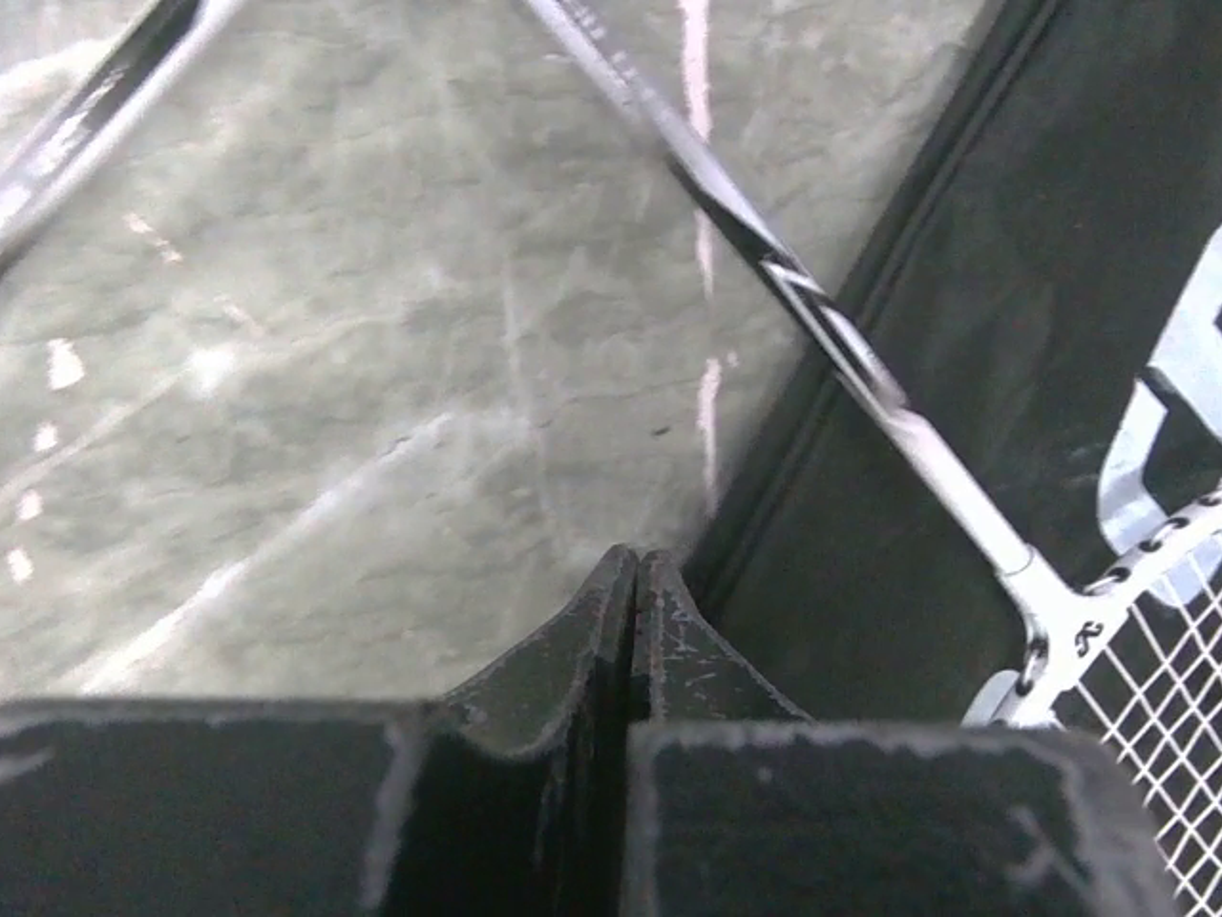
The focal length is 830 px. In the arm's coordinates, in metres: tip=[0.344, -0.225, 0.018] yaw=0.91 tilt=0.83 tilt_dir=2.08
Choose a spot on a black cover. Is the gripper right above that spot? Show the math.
Black cover: pixel (1161, 249)
Where the gripper would land: (637, 558)
Gap right in the image ≈ 0.115 m
Gap up in the image ≈ 0.060 m
Image right, in the arm's axes = (cos(yaw), sin(yaw)) = (cos(0.91), sin(0.91)) = (0.614, 0.790)
Image up, in the arm's axes = (-sin(yaw), cos(yaw)) = (-0.790, 0.614)
Move = gap right × image right + gap up × image up = 0.115 × (0.614, 0.790) + 0.060 × (-0.790, 0.614) = (0.023, 0.128) m
Target = tip + move = (0.344, -0.225) + (0.023, 0.128) = (0.367, -0.097) m
Length of the move = √(0.023² + 0.128²) = 0.130 m
Lined up (within 0.02 m)? 0.130 ≥ 0.02, so no
